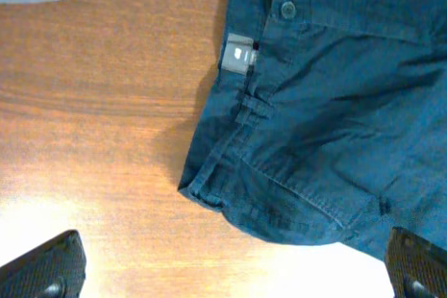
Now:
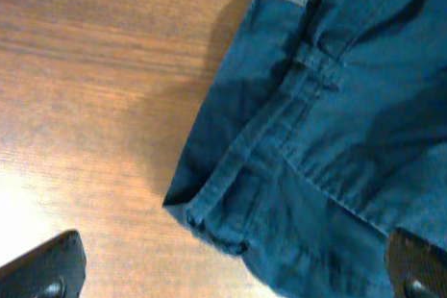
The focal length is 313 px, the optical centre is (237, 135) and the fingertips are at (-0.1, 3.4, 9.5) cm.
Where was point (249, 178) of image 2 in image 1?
[221, 170]
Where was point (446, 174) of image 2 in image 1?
[331, 159]
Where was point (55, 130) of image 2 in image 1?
[116, 153]
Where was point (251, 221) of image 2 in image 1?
[223, 191]
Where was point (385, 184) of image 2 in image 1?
[297, 167]
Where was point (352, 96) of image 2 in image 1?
[278, 120]
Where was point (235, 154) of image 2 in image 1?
[213, 157]
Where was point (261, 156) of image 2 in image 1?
[227, 158]
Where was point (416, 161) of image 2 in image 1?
[315, 153]
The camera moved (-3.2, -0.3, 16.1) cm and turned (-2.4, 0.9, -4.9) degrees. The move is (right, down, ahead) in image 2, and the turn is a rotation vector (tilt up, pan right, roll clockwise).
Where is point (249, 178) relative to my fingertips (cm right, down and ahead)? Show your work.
In image 1: (221, 170)
Lens distortion: small
Without the rotation = (221, 170) rotated by (2.4, -0.9, 4.9) degrees = (214, 155)
Parallax in x = 214 - 249 = -35 px
Pixels from centre = 214 - 237 = -23 px
Depth = (focal length * move right - pixels from centre * move ahead) / parallax = (313 * (-3.2) - (-23) * 16.1) / (-35) = (-1001.6 - (-370.3)) / (-35) = -631.3 / (-35) = 18.0 cm
Right of the camera = (x - centre x) * depth / focal length = (249 - 237) * 18.0 / 313 = 0.7 cm
Down from the camera = (y - centre y) * depth / focal length = (178 - 135) * 18.0 / 313 = 2.5 cm
Offset = (right, down, depth) - fingertips = (0.7, 2.5, 18.0) - (-0.1, 3.4, 9.5) = (0.8, -0.9, 8.5) cm
Would closing now pinch that exact spot? no
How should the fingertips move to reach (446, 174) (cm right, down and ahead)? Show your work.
In image 1: (331, 159)
Lens distortion: small
Without the rotation = (331, 159) rotated by (2.4, -0.9, 4.9) degrees = (324, 153)
Parallax in x = 324 - 446 = -122 px
Pixels from centre = 324 - 237 = 87 px
Depth = (focal length * move right - pixels from centre * move ahead) / parallax = (313 * (-3.2) - 87 * 16.1) / (-122) = (-1001.6 - 1400.7) / (-122) = -2402.3 / (-122) = 19.7 cm
Right of the camera ~ 13.3 cm
Down from the camera ~ 2.5 cm
Offset = (right, down, depth) - fingertips = (13.3, 2.5, 19.7) - (-0.1, 3.4, 9.5) = (13.4, -0.9, 10.2) cm
Would closing now pinch that exact spot? no
